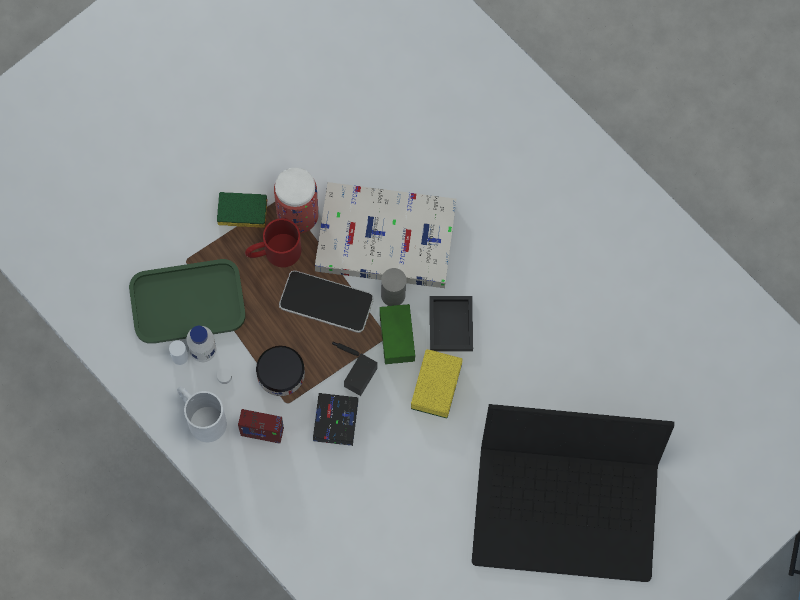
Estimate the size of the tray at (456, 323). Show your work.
Actual size ≈ 7.5 cm
Endpoints: (430, 323), (472, 323)
Size in the image = 472 - 430 = 42 px
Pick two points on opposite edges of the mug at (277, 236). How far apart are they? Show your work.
Actual size ≈ 8.0 cm
Endpoints: (270, 262), (283, 219)
Size in the image = √((283 - 270)² + (262 - 219)²) = 45 px
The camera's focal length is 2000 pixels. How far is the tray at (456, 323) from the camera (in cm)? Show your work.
Depth = focal length × actual size / size in the image = 2000 × 7.5 / 42 = 357.1 cm
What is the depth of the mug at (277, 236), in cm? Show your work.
Depth = focal length × actual size / size in the image = 2000 × 8.0 / 45 = 355.6 cm
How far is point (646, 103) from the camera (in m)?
4.56
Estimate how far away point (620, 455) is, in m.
3.46
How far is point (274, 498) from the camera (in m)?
3.47
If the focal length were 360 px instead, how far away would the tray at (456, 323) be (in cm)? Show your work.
Depth = focal length × actual size / size in the image = 360 × 7.5 / 42 = 64.3 cm
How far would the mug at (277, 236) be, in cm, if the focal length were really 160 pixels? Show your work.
Depth = focal length × actual size / size in the image = 160 × 8.0 / 45 = 28.4 cm
